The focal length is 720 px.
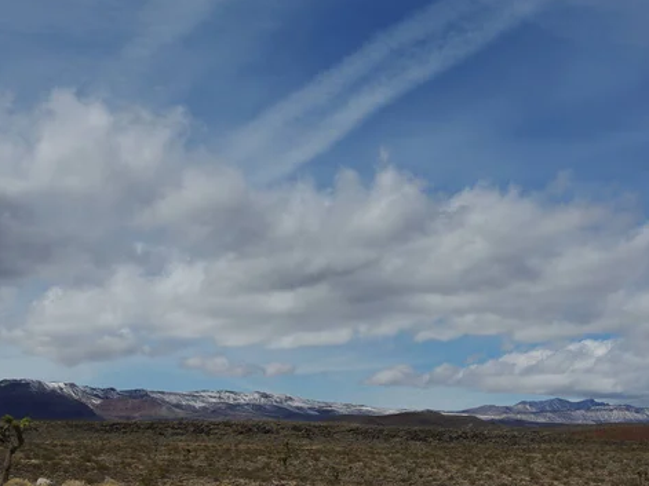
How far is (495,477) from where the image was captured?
4184 cm

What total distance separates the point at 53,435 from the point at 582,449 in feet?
166

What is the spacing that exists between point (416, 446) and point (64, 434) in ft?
118

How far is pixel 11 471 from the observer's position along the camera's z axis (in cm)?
3606

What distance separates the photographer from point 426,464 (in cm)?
4738

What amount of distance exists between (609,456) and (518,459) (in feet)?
29.9

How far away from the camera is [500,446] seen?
72.0 metres

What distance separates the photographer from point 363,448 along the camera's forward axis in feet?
207

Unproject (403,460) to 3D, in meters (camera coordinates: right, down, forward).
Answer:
(5.46, 15.18, 49.87)

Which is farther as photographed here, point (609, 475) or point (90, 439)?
point (90, 439)

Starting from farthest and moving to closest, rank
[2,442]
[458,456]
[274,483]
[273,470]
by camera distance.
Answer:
1. [458,456]
2. [273,470]
3. [274,483]
4. [2,442]

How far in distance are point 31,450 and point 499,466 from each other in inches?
1232

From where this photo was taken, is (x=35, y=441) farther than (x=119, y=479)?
Yes

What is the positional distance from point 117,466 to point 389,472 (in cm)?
1585

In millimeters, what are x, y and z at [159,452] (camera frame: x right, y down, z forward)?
(-12036, 15259, 51556)

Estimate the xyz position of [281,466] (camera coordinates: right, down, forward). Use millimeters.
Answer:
(-2645, 13805, 43995)

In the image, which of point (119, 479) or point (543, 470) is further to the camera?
point (543, 470)

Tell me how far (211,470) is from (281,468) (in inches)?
173

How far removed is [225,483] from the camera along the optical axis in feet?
109

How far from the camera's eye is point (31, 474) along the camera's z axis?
35563 mm

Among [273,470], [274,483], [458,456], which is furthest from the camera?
[458,456]

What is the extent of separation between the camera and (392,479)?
38267 millimetres

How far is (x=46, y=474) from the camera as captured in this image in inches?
1394
